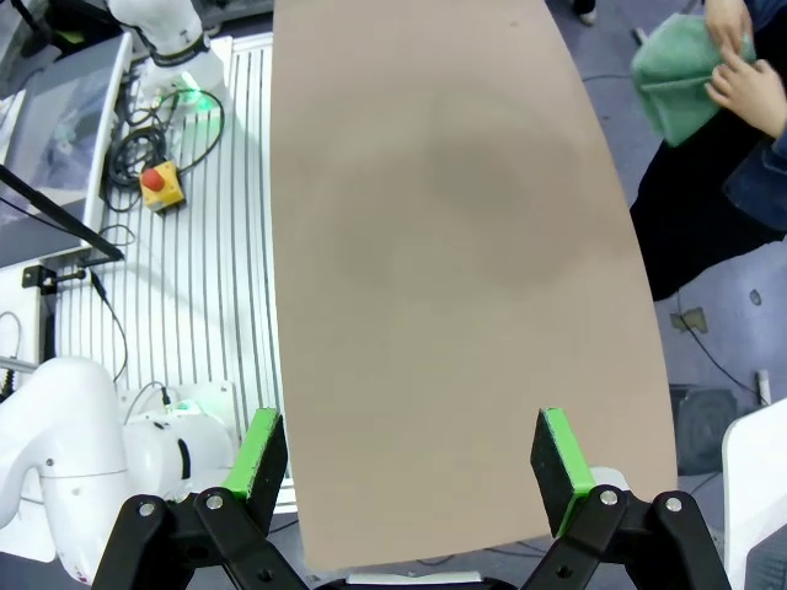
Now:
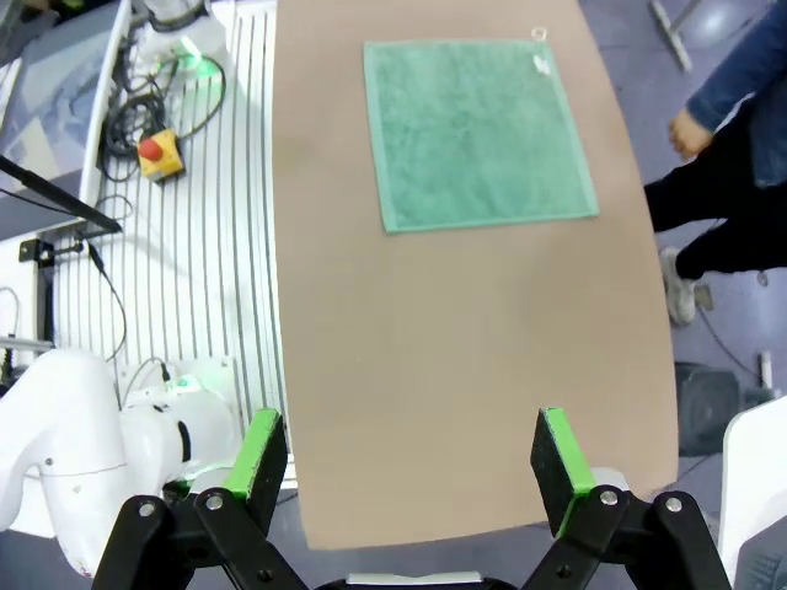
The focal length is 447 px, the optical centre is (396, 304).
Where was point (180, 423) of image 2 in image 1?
[180, 441]
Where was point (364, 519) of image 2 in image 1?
[365, 536]
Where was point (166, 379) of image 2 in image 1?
[166, 402]
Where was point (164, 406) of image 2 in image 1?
[164, 423]
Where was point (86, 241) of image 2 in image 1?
[89, 269]
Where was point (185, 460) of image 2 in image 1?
[184, 477]
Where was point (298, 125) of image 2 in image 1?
[295, 155]
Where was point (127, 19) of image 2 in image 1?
[128, 54]
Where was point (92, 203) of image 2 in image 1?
[95, 231]
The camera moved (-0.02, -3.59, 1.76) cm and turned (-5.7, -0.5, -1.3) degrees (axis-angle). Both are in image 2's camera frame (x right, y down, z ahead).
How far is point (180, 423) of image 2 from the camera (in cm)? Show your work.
Same point in image 1: (180, 441)
Lens distortion: too large to triangulate
Depth by eye ≈ 55.0 cm
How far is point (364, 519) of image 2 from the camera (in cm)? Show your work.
Same point in image 1: (365, 536)
Lens distortion: too large to triangulate
Depth by eye ≈ 57.8 cm
